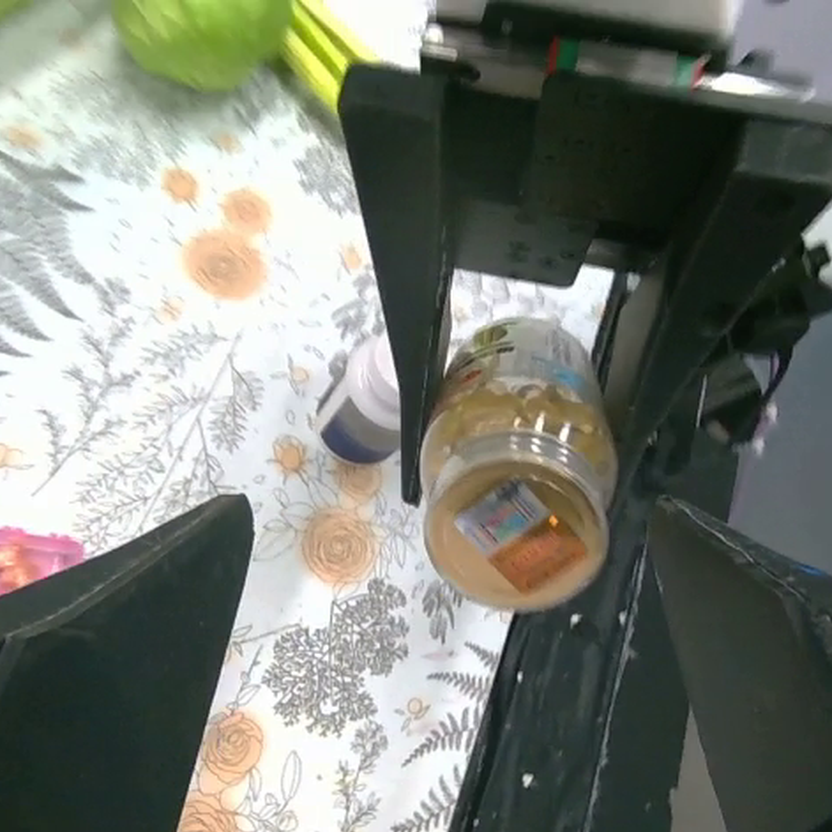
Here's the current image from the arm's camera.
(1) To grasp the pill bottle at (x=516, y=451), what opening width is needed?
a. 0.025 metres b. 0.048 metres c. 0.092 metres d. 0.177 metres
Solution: b. 0.048 metres
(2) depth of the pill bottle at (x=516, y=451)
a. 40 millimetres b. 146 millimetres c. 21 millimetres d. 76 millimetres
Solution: b. 146 millimetres
